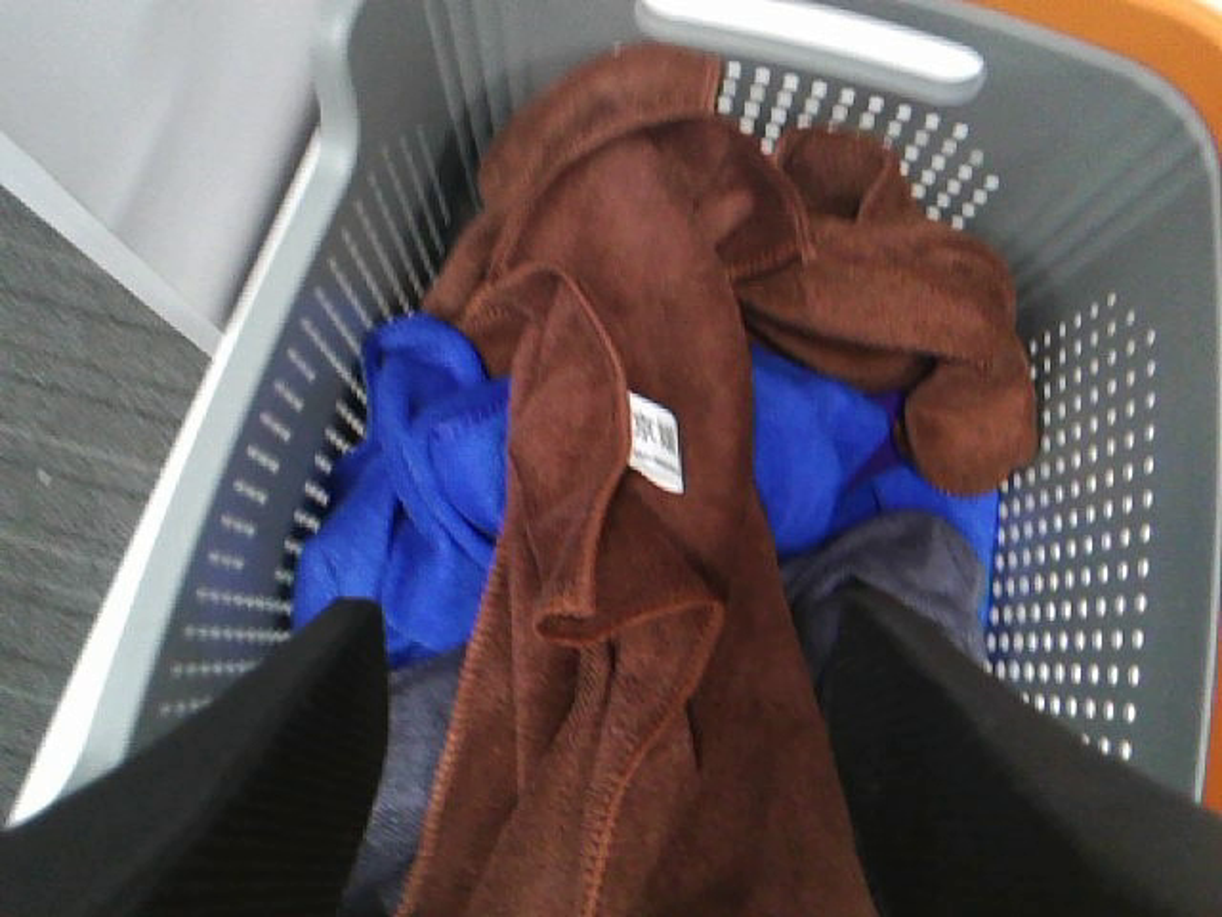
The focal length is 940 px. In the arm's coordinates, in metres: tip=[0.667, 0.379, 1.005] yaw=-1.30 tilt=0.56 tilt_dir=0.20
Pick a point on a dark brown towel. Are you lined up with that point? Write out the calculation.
Dark brown towel: pixel (638, 759)
Where the gripper would land: (570, 630)
Offset right in the image ~ 0.019 m
Offset up in the image ~ -0.035 m
Image right, in the arm's axes = (cos(yaw), sin(yaw)) = (cos(-1.30), sin(-1.30)) = (0.267, -0.964)
Image up, in the arm's axes = (-sin(yaw), cos(yaw)) = (0.964, 0.267)
Move = offset right * image right + offset up * image up = 0.019 * (0.267, -0.964) + (-0.035) * (0.964, 0.267) = (-0.029, -0.028) m
Target = tip + move = (0.667, 0.379) + (-0.029, -0.028) = (0.638, 0.351) m
Length of the move = sqrt((-0.029)**2 + (-0.028)**2) = 0.040 m
Lined up (within 0.02 m)? 0.040 >= 0.02, so no
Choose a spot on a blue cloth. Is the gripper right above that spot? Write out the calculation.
Blue cloth: pixel (405, 539)
Where the gripper would land: (570, 630)
Offset right in the image ~ -0.057 m
Offset up in the image ~ 0.028 m
Image right, in the arm's axes = (cos(yaw), sin(yaw)) = (cos(-1.30), sin(-1.30)) = (0.267, -0.964)
Image up, in the arm's axes = (-sin(yaw), cos(yaw)) = (0.964, 0.267)
Move = offset right * image right + offset up * image up = -0.057 * (0.267, -0.964) + 0.028 * (0.964, 0.267) = (0.012, 0.062) m
Target = tip + move = (0.667, 0.379) + (0.012, 0.062) = (0.679, 0.441) m
Length of the move = sqrt(0.012**2 + 0.062**2) = 0.063 m
Lined up (within 0.02 m)? 0.063 >= 0.02, so no
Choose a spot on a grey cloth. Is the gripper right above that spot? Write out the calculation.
Grey cloth: pixel (422, 688)
Where the gripper would land: (570, 630)
Offset right in the image ~ -0.046 m
Offset up in the image ~ -0.019 m
Image right, in the arm's axes = (cos(yaw), sin(yaw)) = (cos(-1.30), sin(-1.30)) = (0.267, -0.964)
Image up, in the arm's axes = (-sin(yaw), cos(yaw)) = (0.964, 0.267)
Move = offset right * image right + offset up * image up = -0.046 * (0.267, -0.964) + (-0.019) * (0.964, 0.267) = (-0.031, 0.039) m
Target = tip + move = (0.667, 0.379) + (-0.031, 0.039) = (0.636, 0.418) m
Length of the move = sqrt((-0.031)**2 + 0.039**2) = 0.050 m
Lined up (within 0.02 m)? 0.050 >= 0.02, so no
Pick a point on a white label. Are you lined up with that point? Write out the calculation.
White label: pixel (655, 428)
Where the gripper would land: (570, 630)
Offset right in the image ~ 0.025 m
Offset up in the image ~ 0.061 m
Image right, in the arm's axes = (cos(yaw), sin(yaw)) = (cos(-1.30), sin(-1.30)) = (0.267, -0.964)
Image up, in the arm's axes = (-sin(yaw), cos(yaw)) = (0.964, 0.267)
Move = offset right * image right + offset up * image up = 0.025 * (0.267, -0.964) + 0.061 * (0.964, 0.267) = (0.065, -0.008) m
Target = tip + move = (0.667, 0.379) + (0.065, -0.008) = (0.732, 0.371) m
Length of the move = sqrt(0.065**2 + (-0.008)**2) = 0.065 m
Lined up (within 0.02 m)? 0.065 >= 0.02, so no
